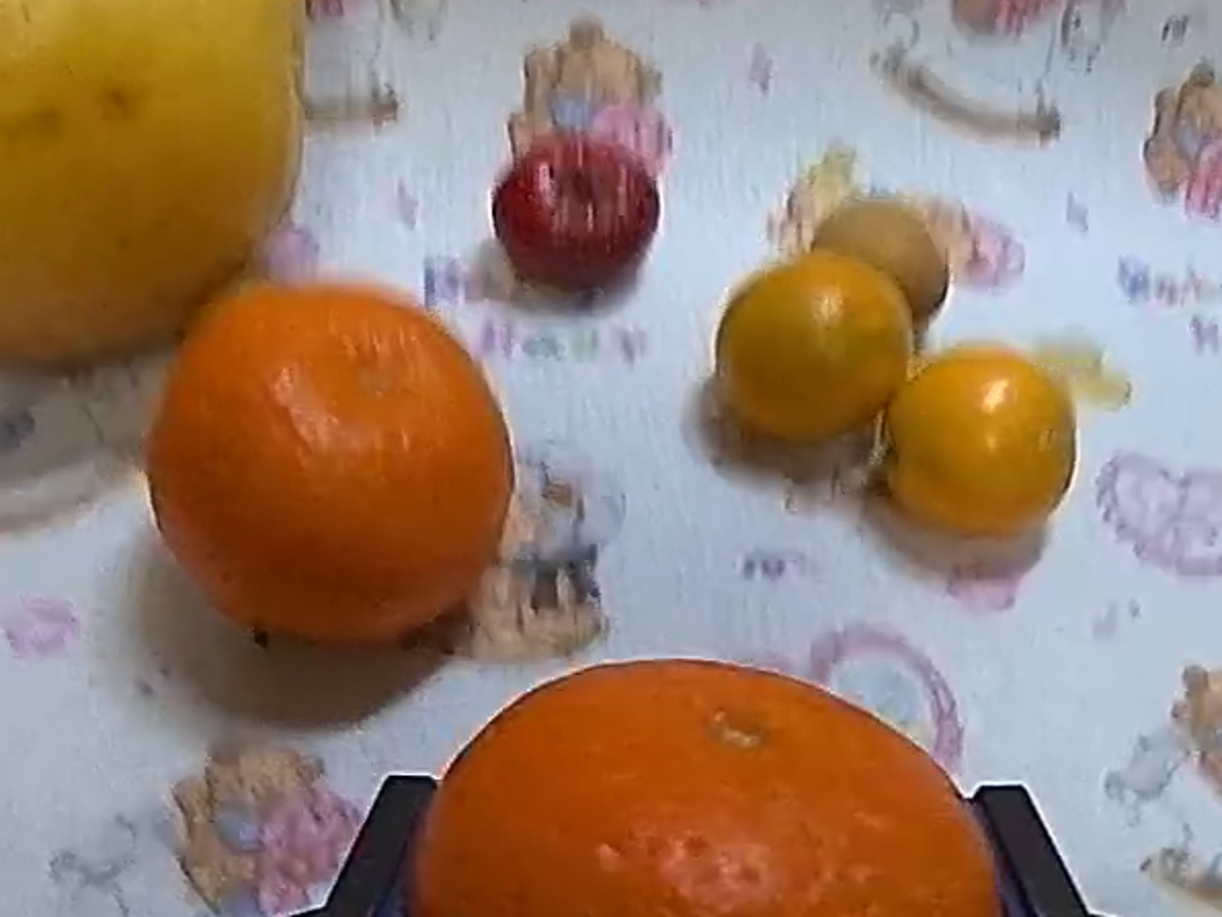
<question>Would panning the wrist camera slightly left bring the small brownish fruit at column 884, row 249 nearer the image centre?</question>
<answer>no</answer>
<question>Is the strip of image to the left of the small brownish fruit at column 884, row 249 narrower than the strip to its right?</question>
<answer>no</answer>
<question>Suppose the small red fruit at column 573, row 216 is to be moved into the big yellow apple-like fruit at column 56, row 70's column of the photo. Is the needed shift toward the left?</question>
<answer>yes</answer>
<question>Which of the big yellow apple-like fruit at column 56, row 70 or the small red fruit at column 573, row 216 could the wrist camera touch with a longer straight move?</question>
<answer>the small red fruit</answer>
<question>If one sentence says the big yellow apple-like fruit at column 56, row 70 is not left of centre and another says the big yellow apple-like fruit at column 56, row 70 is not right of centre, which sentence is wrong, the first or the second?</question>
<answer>the first</answer>
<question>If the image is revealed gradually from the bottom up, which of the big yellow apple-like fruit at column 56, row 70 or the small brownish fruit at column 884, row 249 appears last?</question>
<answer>the big yellow apple-like fruit</answer>
